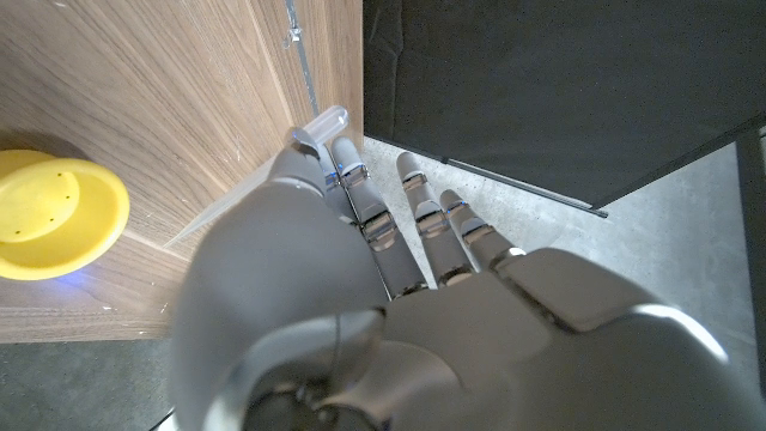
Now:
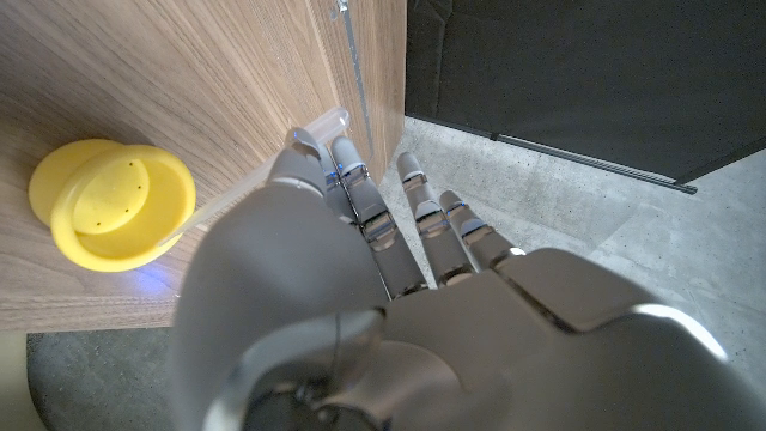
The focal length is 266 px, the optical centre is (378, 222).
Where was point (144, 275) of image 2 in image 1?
[67, 286]
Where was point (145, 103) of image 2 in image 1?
[79, 117]
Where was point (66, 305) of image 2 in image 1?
out of view
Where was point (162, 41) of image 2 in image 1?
[101, 61]
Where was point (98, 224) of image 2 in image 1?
[17, 232]
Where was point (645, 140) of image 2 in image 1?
[566, 171]
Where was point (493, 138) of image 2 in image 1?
[444, 161]
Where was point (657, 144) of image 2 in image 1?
[575, 174]
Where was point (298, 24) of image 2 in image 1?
[248, 51]
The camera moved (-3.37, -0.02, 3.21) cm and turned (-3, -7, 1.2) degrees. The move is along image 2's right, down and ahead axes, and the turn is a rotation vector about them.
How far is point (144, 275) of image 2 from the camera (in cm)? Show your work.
Same point in image 1: (67, 286)
Lens distortion: small
Without the rotation = (67, 286) rotated by (3, 7, -1.2) degrees = (138, 270)
Shift in x = 138 - 144 = -6 px, too small to triangulate
Depth by eye: about 25.5 cm
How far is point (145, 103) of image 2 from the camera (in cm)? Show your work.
Same point in image 1: (79, 117)
Lens distortion: small, but non-square pixels can throw off triangulation
Depth by eye: about 20.6 cm
